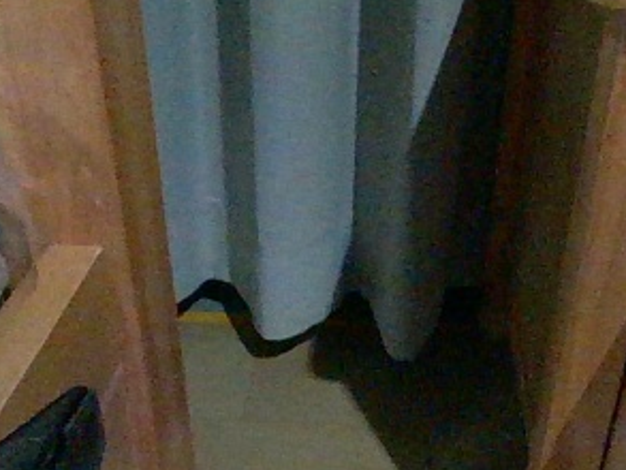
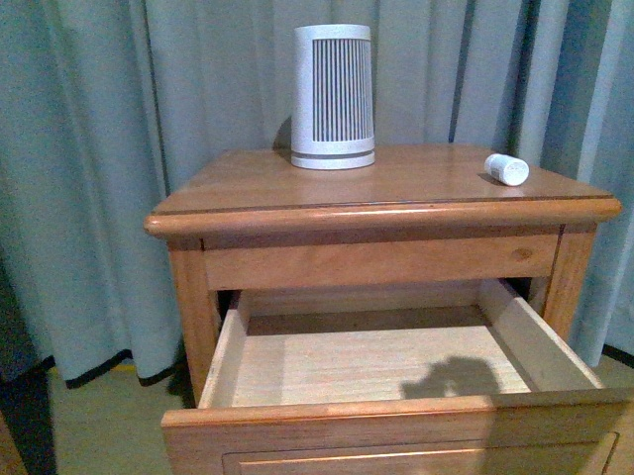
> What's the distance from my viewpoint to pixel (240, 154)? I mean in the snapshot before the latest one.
It's roughly 83.8 cm from the lens.
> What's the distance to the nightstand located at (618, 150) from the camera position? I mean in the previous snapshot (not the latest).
It's 40.1 cm away.
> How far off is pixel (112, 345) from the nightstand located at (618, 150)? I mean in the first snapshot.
That's roughly 25.0 cm.
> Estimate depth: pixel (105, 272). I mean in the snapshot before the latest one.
Estimated at 36.2 cm.
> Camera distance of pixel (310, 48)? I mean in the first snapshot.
Approximately 74.2 cm.
